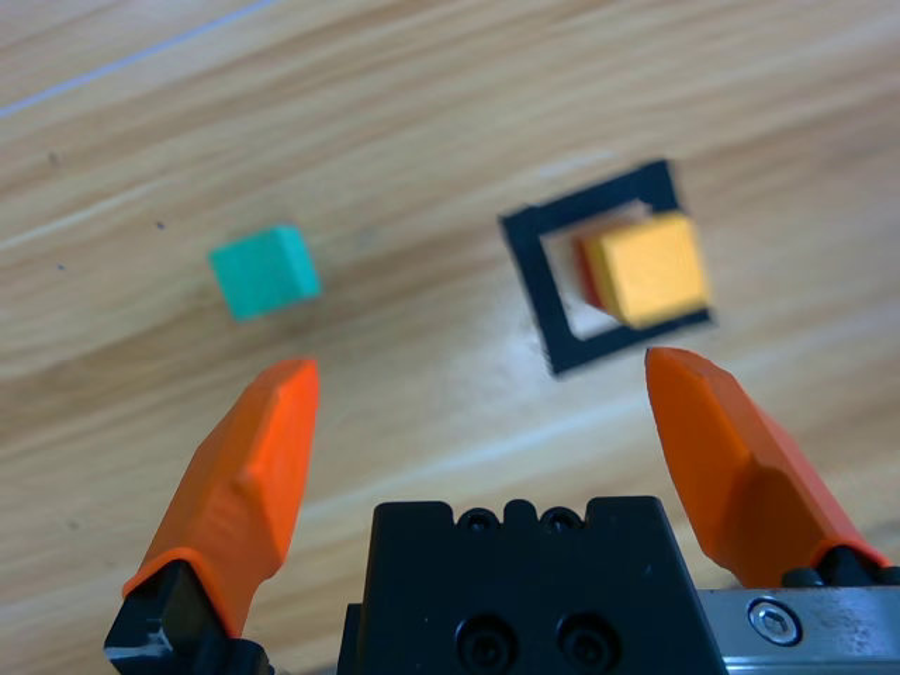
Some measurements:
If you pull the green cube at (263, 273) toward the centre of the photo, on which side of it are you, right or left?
right
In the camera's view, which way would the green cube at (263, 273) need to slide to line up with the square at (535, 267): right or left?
right
